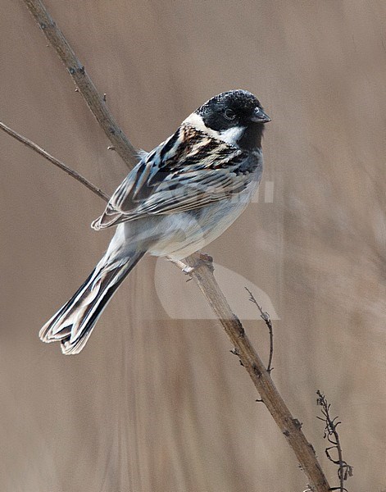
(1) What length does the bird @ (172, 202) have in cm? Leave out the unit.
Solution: 12.6
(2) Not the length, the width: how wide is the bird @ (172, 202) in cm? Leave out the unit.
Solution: 4.2
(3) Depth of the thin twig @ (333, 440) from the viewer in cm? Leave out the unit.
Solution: 41.6
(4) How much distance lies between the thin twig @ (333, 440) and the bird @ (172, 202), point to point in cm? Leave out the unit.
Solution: 13.1
